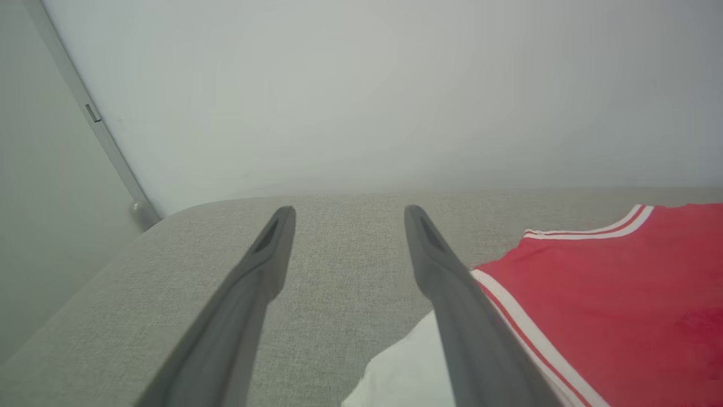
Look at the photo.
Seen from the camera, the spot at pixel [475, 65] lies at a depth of 438 mm.
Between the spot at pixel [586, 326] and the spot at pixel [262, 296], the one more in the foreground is the spot at pixel [262, 296].
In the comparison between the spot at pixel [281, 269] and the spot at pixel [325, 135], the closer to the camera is the spot at pixel [281, 269].
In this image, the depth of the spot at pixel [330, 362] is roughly 176 mm.
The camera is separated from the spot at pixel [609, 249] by 227 mm.
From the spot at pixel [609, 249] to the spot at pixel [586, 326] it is 93 mm.
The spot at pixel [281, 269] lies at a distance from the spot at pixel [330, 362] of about 124 mm.
